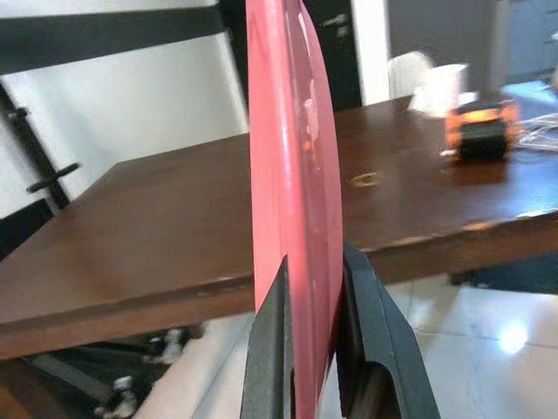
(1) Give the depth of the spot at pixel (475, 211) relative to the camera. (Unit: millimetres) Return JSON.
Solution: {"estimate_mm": 421}
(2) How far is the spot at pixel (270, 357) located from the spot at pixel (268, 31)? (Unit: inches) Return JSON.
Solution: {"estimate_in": 2.6}
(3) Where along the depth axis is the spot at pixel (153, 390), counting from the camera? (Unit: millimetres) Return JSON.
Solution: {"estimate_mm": 1037}
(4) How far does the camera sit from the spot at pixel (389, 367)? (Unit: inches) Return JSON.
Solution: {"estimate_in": 2.5}
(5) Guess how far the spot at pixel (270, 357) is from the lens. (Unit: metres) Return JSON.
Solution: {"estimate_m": 0.067}
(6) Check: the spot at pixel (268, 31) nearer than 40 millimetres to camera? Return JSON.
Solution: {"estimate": false}
